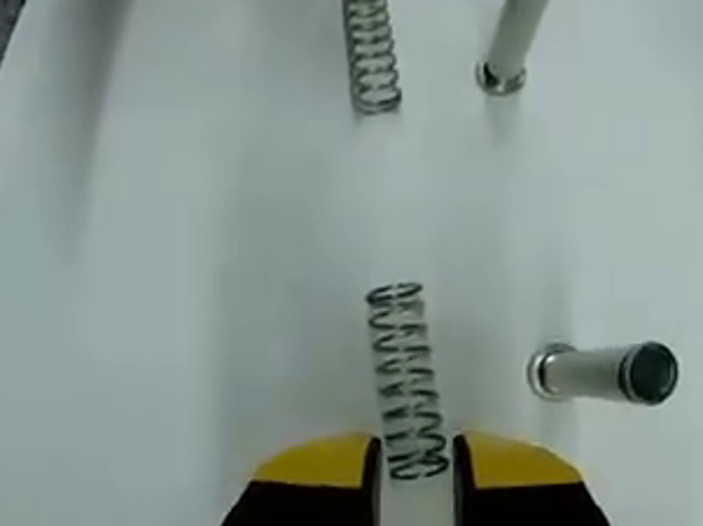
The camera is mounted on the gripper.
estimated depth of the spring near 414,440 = 12.2 centimetres
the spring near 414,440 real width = 1.6 centimetres
